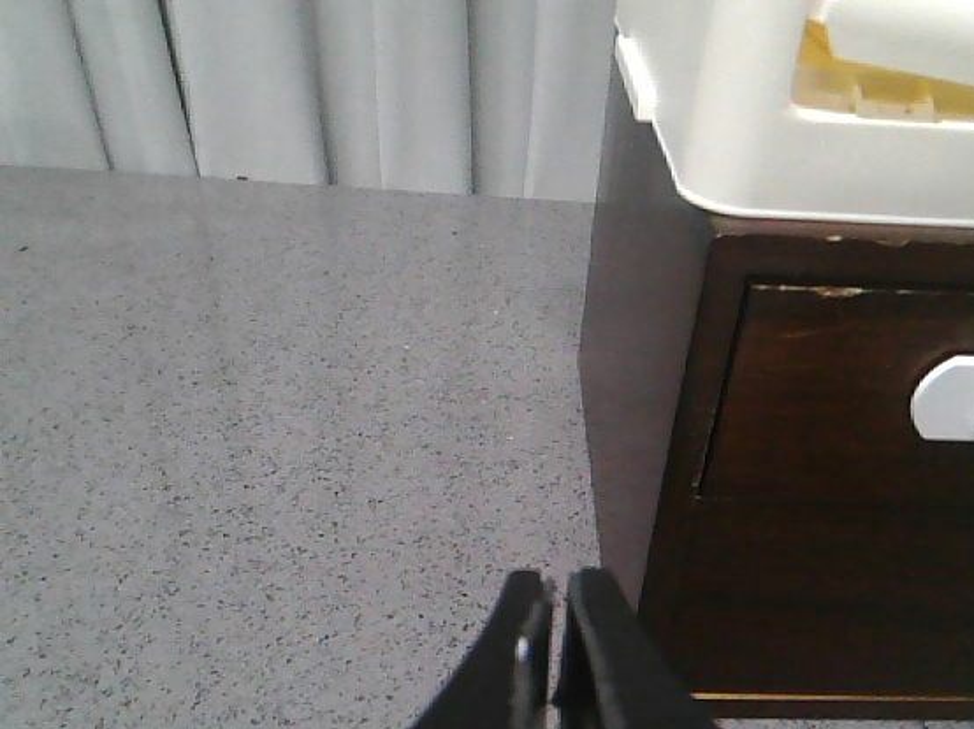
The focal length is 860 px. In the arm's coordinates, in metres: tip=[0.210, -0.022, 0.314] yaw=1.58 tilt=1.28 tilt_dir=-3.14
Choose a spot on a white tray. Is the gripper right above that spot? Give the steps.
White tray: at (758, 125)
Spot straight below the gripper: below the picture
Gap right in the picture ≈ 0.048 m
Gap up in the picture ≈ 0.142 m
Picture right, in the arm's axes = (cos(yaw), sin(yaw)) = (cos(1.58), sin(1.58)) = (-0.009, 1.000)
Picture up, in the arm's axes = (-sin(yaw), cos(yaw)) = (-1.000, -0.009)
Move = gap right × picture right + gap up × picture up = 0.048 × (-0.009, 1.000) + 0.142 × (-1.000, -0.009) = (-0.142, 0.047) m
New position = tip + move = (0.210, -0.022) + (-0.142, 0.047) = (0.068, 0.025) m
Length of the move = √((-0.142)² + 0.047²) = 0.150 m
Lined up (within 0.02 m)? 0.150 ≥ 0.02, so no
